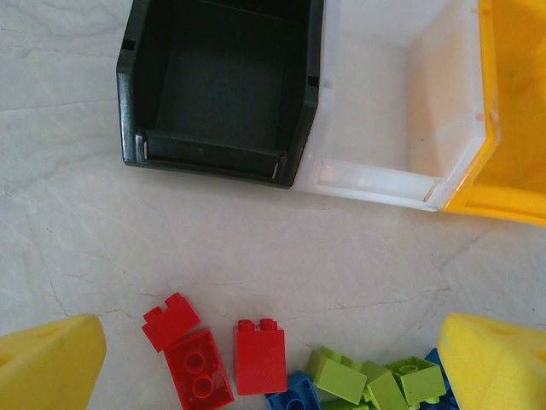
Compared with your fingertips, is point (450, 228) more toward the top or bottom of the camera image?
top
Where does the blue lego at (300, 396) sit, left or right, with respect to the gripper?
right
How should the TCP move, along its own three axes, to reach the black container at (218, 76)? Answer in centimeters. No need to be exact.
4cm left, 5cm up, 24cm forward
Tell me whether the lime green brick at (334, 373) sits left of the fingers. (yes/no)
no
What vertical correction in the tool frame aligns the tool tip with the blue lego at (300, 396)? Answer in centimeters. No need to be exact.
15cm down
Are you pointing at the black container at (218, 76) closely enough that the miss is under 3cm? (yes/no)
no
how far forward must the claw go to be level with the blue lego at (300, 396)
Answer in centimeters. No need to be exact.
8cm
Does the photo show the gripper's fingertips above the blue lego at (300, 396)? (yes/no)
yes
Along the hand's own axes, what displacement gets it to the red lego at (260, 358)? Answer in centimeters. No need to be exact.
1cm left, 11cm down, 8cm forward
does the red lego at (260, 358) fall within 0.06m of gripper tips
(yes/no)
no
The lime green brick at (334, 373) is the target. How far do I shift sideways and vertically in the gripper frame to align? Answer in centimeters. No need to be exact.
4cm right, 13cm down
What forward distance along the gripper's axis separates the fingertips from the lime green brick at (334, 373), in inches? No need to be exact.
3in
